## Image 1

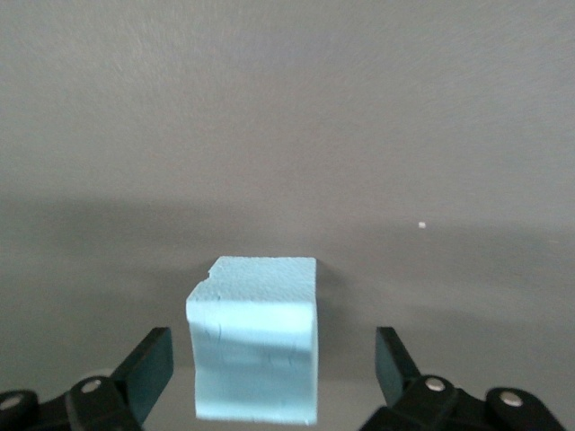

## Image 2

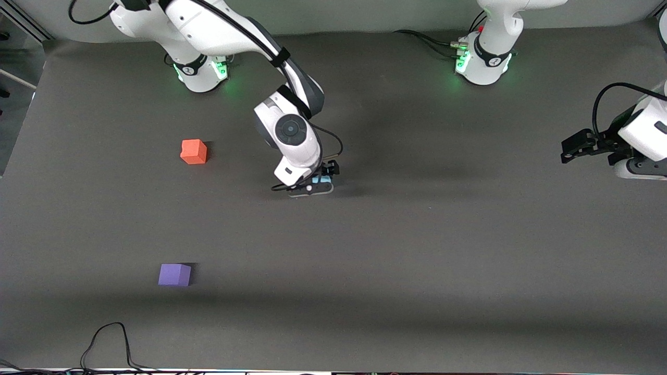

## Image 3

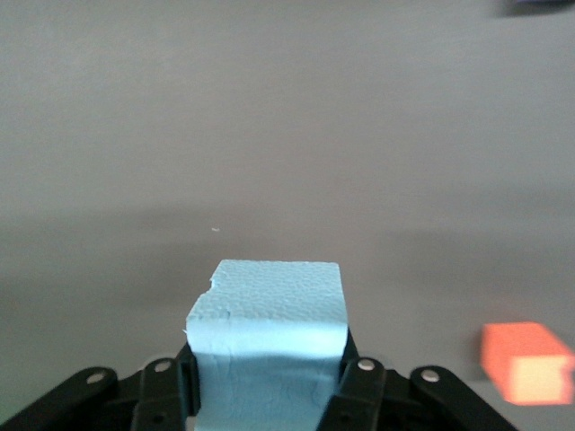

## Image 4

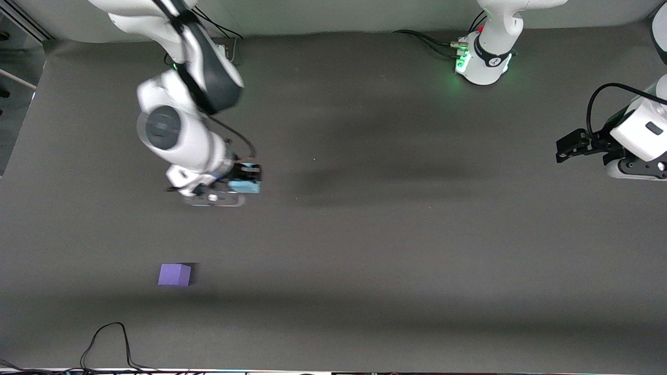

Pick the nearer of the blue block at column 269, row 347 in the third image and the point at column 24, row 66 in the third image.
the blue block at column 269, row 347 in the third image
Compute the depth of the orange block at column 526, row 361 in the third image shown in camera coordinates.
37.2 centimeters
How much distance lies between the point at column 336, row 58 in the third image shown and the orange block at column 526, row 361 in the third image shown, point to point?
37.9 centimeters
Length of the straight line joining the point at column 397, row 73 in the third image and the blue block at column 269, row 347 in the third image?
31.9 centimeters
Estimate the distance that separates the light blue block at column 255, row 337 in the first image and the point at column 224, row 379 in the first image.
2.6 centimeters
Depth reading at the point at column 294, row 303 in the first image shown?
14.8 centimeters
